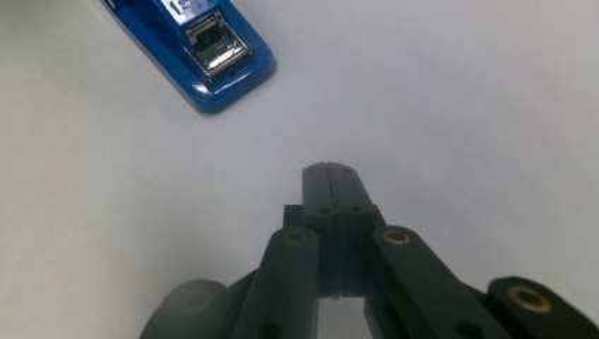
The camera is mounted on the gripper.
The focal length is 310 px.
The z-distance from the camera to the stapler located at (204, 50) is 14.8 cm.
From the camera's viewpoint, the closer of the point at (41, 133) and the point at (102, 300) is the point at (102, 300).
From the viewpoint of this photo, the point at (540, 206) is 13.7 cm away.
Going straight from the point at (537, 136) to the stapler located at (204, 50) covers 16.6 cm.
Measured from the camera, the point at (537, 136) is 14.7 cm away.
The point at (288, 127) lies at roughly 15.4 cm from the camera.
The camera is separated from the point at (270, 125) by 15.5 cm.
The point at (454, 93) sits 15.7 cm from the camera.
